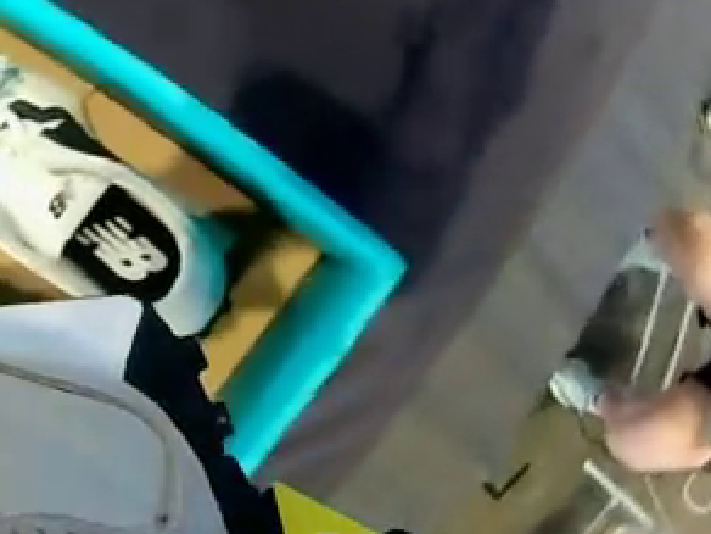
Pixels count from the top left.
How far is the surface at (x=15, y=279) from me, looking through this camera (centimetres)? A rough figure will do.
31 cm
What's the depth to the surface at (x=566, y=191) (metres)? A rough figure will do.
0.44 m
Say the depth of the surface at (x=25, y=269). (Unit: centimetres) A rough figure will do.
32 cm
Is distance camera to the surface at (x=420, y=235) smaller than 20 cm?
No
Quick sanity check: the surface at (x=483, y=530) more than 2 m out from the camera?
No
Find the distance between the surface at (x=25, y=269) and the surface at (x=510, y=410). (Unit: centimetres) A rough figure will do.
42 cm
